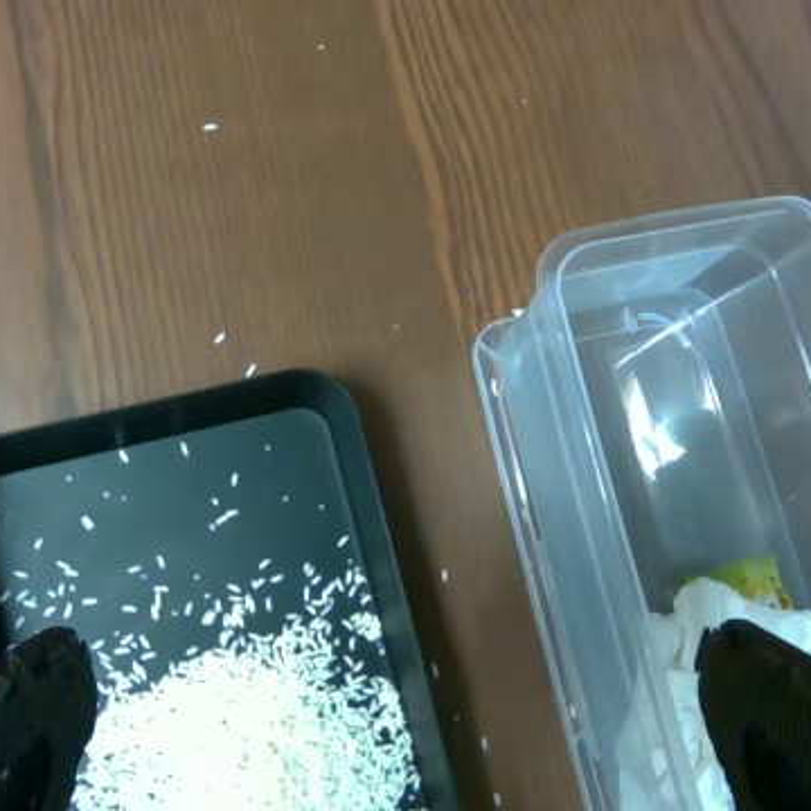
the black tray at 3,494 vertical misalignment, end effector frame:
10.6 centimetres down
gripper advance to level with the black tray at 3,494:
20.3 centimetres
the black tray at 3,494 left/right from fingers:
17.2 centimetres left
